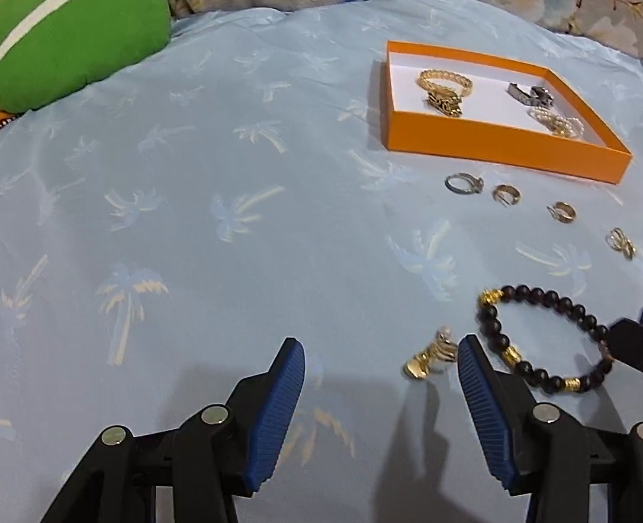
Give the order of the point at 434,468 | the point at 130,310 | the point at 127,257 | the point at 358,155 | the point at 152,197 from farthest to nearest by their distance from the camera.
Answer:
the point at 358,155
the point at 152,197
the point at 127,257
the point at 130,310
the point at 434,468

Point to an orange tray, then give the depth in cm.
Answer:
(504,145), 22.6 cm

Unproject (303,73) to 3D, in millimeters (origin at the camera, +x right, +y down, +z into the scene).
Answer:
(-24, -194, 344)

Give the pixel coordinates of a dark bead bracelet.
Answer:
(548, 338)

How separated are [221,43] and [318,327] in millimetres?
409

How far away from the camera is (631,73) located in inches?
14.80

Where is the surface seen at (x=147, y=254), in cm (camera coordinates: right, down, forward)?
(-9.5, -0.3, 18.2)

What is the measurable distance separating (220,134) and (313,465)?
239 mm

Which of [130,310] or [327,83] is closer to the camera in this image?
[130,310]

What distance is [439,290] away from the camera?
0.164 meters

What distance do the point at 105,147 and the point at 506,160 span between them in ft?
1.068

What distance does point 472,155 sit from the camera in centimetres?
23.6

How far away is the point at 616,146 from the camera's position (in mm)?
225

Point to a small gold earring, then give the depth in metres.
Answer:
(430, 359), 0.139 metres

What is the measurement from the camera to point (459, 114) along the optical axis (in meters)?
0.284

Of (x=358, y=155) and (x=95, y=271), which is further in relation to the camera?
(x=358, y=155)

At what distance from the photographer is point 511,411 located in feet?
0.241

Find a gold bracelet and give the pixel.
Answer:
[444,84]

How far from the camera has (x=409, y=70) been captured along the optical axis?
36.2 centimetres

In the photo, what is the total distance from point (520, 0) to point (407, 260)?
564mm

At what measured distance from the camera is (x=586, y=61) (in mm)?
385

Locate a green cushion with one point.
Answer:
(66, 35)
